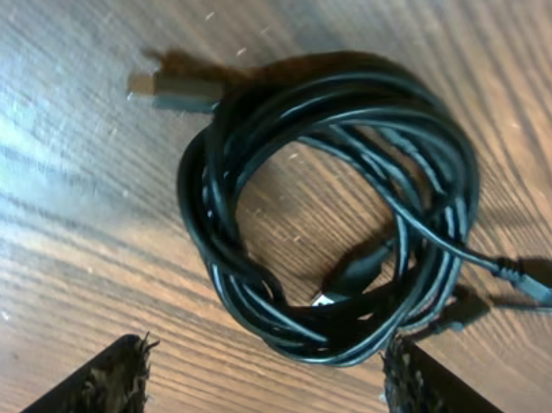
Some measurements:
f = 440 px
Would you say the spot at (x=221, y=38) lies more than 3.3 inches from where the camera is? yes
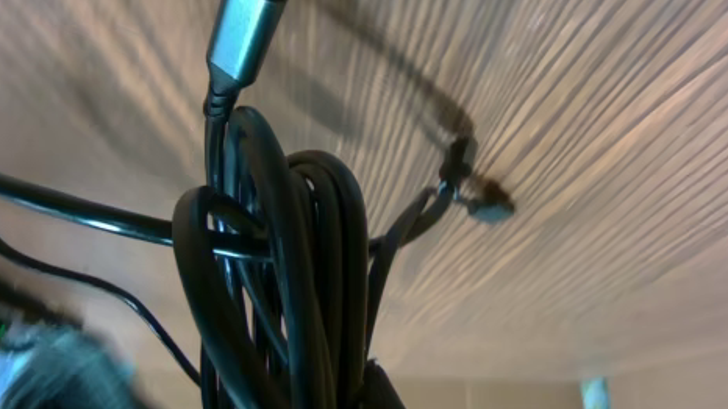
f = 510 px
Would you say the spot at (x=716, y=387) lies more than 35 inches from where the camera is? no
